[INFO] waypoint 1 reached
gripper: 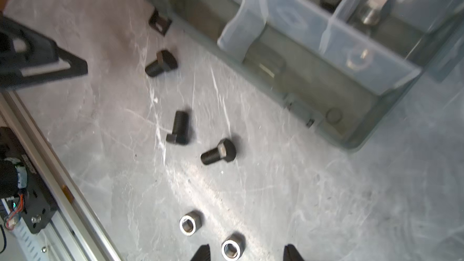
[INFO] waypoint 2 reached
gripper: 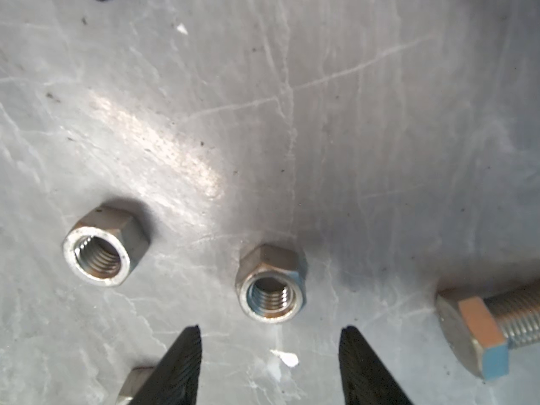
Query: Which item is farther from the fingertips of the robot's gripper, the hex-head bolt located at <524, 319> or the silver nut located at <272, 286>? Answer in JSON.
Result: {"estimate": "hex-head bolt"}
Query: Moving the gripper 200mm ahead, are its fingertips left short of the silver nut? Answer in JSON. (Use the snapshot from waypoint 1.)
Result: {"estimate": false}
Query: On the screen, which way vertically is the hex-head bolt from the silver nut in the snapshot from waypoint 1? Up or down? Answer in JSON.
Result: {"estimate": "up"}
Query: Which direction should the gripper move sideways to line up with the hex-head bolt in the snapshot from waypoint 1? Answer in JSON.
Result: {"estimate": "left"}
